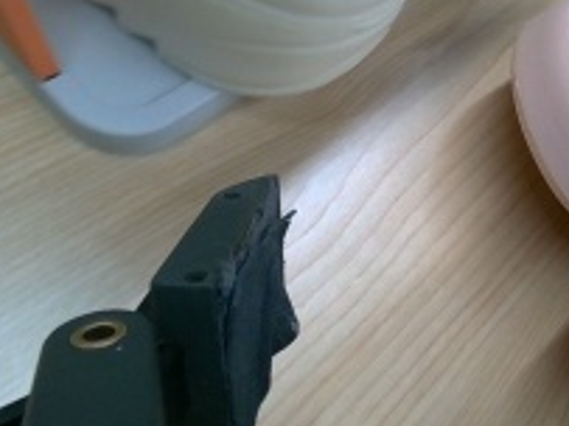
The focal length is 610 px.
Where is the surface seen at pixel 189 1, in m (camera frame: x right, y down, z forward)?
(-0.025, -0.058, 0.171)

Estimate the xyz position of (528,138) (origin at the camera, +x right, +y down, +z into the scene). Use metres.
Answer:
(0.082, -0.025, 0.196)

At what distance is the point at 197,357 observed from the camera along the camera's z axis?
0.077 meters

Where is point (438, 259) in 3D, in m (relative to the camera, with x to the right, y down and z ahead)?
(0.054, 0.016, 0.205)

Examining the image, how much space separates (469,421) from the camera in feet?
0.605

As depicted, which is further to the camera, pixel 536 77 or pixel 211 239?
pixel 536 77

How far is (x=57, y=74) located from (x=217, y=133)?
4.9 cm

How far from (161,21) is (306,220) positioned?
0.244 ft

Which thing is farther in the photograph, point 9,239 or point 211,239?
point 9,239

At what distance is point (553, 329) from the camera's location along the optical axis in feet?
0.669

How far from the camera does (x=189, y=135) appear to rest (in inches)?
8.01

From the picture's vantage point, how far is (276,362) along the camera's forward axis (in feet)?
0.591

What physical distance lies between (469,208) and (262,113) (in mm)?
82

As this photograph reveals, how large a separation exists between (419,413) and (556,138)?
0.097 metres

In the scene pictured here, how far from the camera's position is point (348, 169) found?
0.695 ft

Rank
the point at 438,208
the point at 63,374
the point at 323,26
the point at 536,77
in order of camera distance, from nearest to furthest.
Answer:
the point at 63,374 → the point at 323,26 → the point at 536,77 → the point at 438,208

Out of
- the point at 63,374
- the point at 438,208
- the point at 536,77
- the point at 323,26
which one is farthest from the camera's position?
the point at 438,208

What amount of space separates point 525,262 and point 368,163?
0.068 metres

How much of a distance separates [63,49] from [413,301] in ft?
0.440

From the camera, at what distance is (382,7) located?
0.575 feet

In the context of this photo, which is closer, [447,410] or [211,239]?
[211,239]

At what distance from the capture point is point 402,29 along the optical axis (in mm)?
244

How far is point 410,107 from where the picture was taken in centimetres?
22.9
